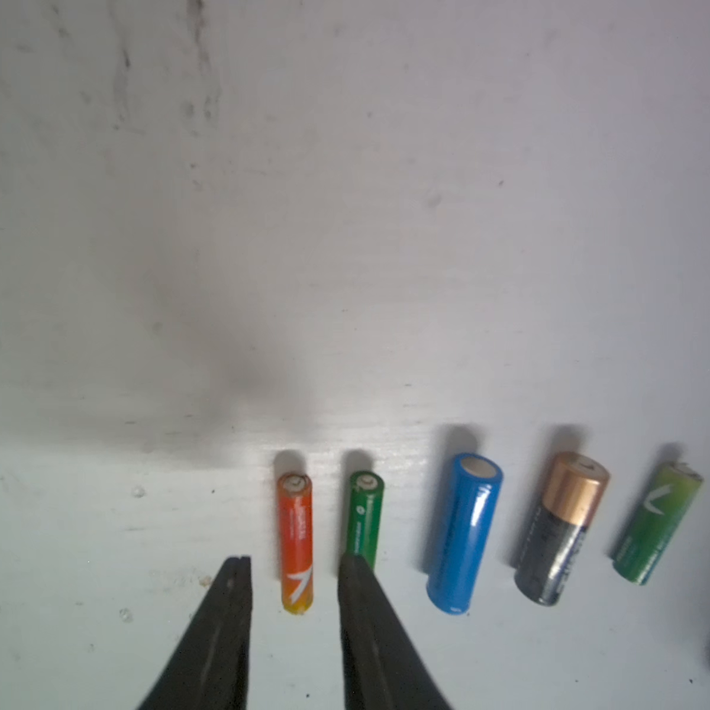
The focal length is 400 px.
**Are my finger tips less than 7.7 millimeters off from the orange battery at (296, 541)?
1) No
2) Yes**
1)

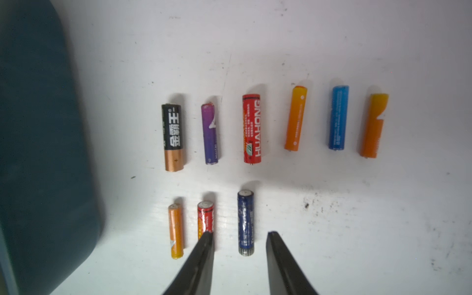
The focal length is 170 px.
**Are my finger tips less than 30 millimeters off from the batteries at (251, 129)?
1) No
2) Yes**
1)

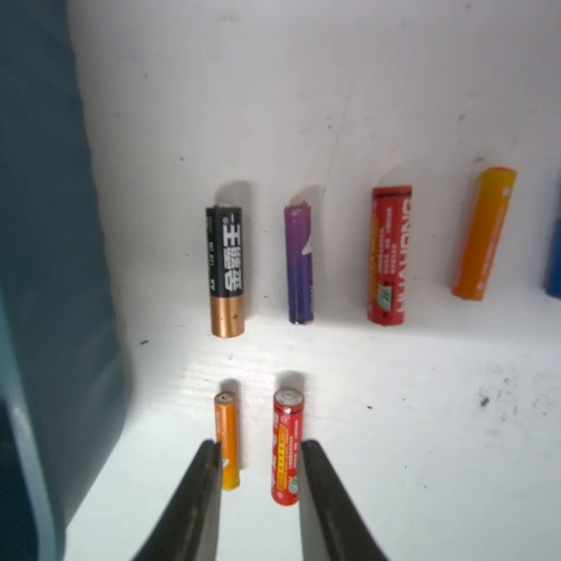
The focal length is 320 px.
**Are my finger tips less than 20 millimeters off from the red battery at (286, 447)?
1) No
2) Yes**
1)

